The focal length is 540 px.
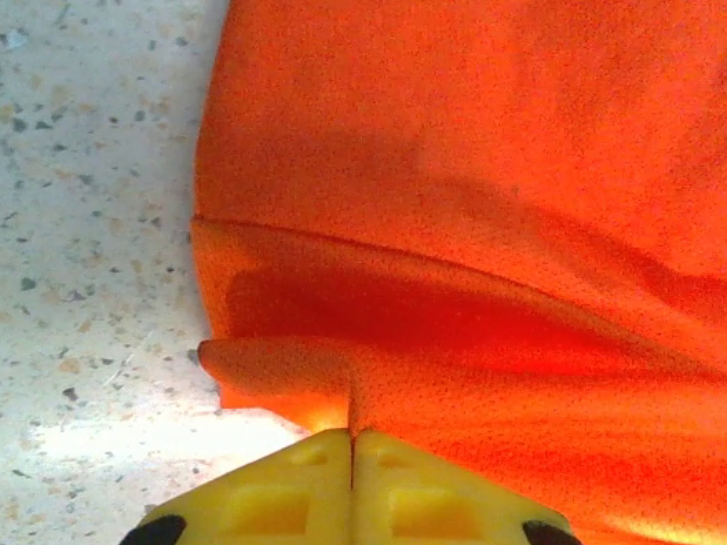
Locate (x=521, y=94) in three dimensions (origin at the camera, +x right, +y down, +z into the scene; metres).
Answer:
(0.039, -0.044, 0.132)

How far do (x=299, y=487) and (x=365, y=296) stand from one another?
0.193 ft

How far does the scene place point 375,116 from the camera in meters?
0.124

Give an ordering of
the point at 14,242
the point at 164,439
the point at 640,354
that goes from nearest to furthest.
the point at 14,242, the point at 164,439, the point at 640,354

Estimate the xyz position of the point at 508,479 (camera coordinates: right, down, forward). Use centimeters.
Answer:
(3.8, 5.4, 14.1)

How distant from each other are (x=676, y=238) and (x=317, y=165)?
0.105 meters

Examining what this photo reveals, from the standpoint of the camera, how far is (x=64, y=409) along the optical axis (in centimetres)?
11.7

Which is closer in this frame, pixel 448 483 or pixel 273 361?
pixel 448 483

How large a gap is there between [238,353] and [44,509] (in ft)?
0.194

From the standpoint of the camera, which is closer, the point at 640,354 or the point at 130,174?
the point at 130,174

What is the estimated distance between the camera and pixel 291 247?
0.393ft

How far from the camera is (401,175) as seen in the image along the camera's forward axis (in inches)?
5.02

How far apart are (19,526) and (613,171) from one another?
0.558ft

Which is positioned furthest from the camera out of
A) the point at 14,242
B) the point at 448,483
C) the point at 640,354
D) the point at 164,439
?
the point at 640,354

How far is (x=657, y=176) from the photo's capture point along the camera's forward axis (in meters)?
0.149

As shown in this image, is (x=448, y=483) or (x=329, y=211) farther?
(x=329, y=211)

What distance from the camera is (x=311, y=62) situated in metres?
0.117

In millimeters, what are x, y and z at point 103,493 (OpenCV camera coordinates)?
(-62, 52, 125)

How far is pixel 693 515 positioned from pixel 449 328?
0.094 meters

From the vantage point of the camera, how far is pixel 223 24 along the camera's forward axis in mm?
112

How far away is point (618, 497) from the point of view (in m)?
0.149

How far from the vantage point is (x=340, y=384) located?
0.370ft
